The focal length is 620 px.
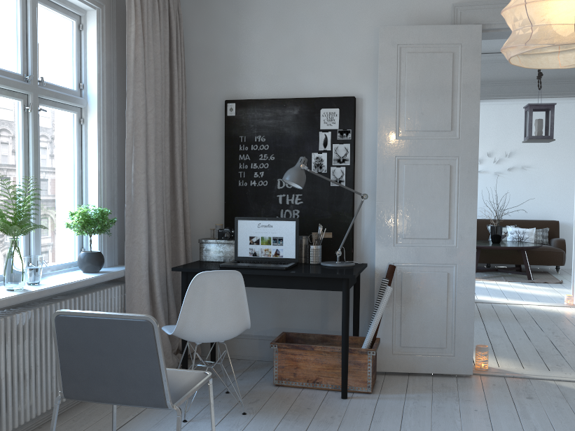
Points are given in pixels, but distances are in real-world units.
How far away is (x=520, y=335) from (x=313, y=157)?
8.61ft

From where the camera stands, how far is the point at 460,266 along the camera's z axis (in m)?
4.15

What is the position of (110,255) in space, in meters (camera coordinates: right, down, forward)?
(-1.14, 0.25, 3.98)

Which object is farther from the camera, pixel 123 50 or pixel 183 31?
pixel 183 31

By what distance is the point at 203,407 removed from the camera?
353 cm

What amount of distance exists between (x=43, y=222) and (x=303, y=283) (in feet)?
5.10

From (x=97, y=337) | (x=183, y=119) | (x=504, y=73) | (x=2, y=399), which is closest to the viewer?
(x=97, y=337)

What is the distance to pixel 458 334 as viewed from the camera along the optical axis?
13.7ft

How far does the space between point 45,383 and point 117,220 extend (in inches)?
49.0

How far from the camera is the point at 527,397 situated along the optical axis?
3774mm

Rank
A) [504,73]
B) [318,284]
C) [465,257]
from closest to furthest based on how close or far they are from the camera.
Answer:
[318,284], [465,257], [504,73]

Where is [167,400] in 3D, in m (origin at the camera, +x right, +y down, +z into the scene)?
(-0.44, 0.67, 2.24)

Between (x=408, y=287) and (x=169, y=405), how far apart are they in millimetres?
2312

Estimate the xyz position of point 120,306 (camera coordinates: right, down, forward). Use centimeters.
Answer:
(-104, 57, 387)

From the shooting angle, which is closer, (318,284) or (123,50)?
(318,284)

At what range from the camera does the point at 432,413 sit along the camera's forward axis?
347cm

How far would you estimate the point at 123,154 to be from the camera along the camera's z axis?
4181 mm

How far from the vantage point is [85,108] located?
3853 millimetres

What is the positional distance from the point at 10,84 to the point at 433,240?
107 inches

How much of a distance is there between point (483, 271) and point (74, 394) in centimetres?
805

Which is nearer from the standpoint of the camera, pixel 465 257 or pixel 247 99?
pixel 465 257

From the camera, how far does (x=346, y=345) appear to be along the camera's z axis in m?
3.70

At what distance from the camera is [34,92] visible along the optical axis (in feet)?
11.0
